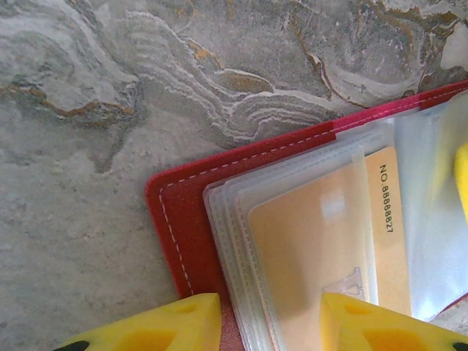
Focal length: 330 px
Side of the credit card at (319, 238) with respect to the end effector: left or right? Answer in a sentence.
Answer:
That's right.
Given the gripper's current pointing direction, how far ahead of the fingertips is the credit card at (319, 238)? Use cm. Tell me briefly.
Answer:
Around 1.5 centimetres to go.
Is the sleeve at (236, 238) at a distance of less than 1 centimetre from the tips of the gripper fingers? Reply YES or NO.
Answer:
NO
up/down in my cam frame to face the credit card at (319, 238)
Answer in a sentence.
Answer:
Shift up.
